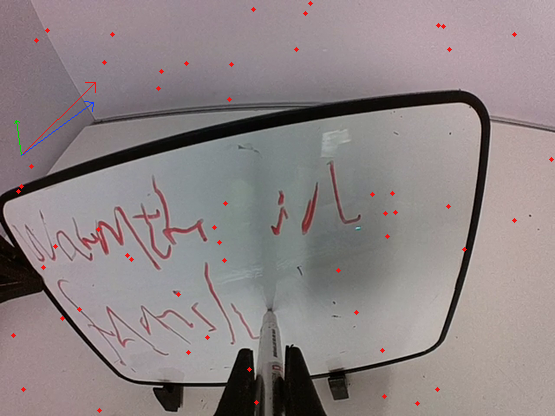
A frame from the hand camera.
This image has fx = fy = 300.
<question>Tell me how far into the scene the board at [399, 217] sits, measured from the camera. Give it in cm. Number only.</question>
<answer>14.4</answer>
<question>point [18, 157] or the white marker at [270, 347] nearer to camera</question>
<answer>white marker at [270, 347]</answer>
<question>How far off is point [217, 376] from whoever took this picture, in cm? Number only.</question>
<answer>22.5</answer>
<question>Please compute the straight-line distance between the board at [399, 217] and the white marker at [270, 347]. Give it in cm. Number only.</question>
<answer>9.0</answer>
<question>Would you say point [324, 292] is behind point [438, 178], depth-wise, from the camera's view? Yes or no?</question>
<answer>yes</answer>
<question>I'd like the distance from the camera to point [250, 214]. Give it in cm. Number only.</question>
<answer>14.4</answer>
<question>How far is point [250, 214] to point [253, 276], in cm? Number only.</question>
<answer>4.1</answer>
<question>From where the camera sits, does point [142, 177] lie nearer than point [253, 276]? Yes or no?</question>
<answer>yes</answer>
